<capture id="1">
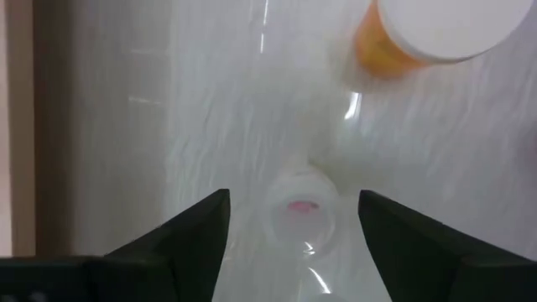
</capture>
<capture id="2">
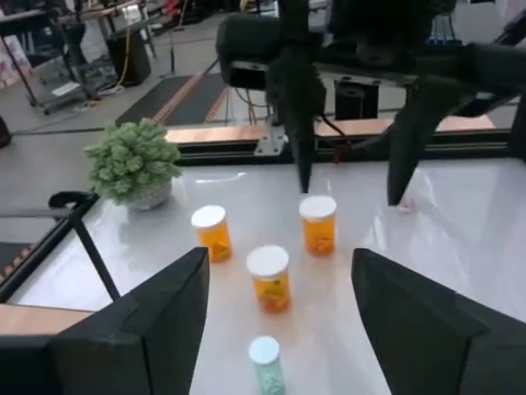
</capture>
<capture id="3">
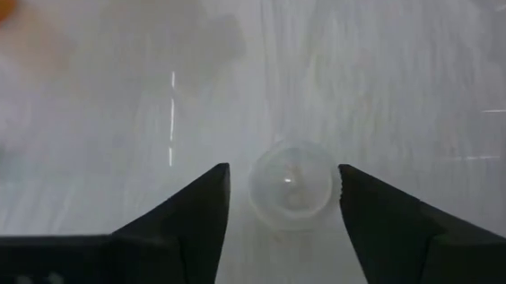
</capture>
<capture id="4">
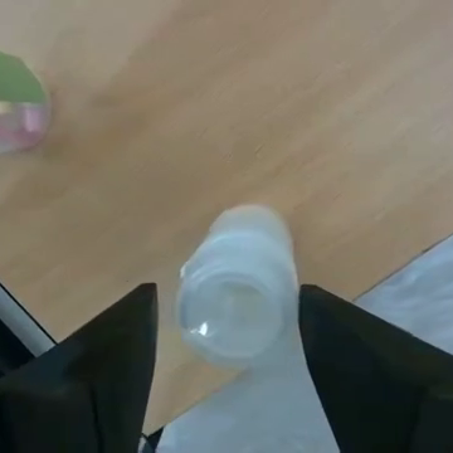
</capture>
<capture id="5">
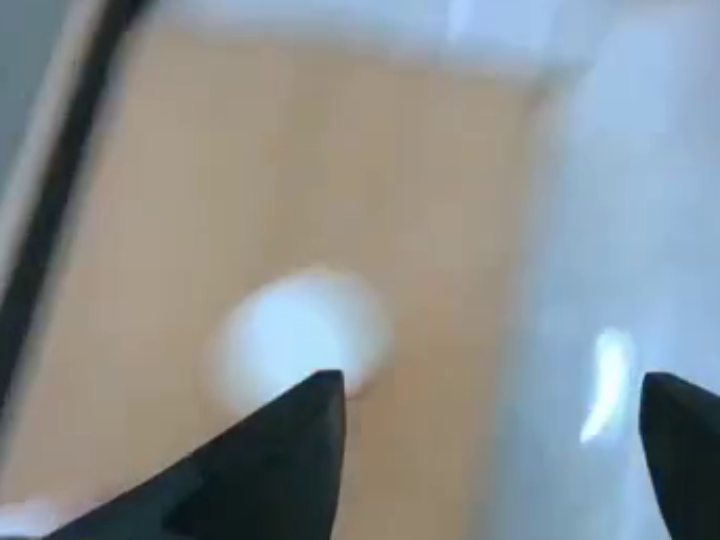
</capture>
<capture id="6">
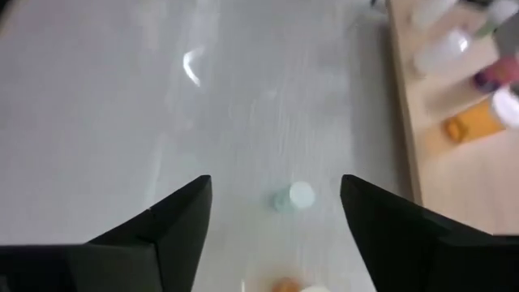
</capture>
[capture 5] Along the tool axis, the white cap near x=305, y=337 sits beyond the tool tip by 4.8 inches.
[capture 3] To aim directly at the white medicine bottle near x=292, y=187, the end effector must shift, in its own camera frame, down.
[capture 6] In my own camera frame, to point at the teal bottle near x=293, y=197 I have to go down.
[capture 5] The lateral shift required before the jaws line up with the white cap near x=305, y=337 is 2.2 inches left.
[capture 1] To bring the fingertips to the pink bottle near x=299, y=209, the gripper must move 0.3 inches right, 1.7 inches down and 2.6 inches forward.
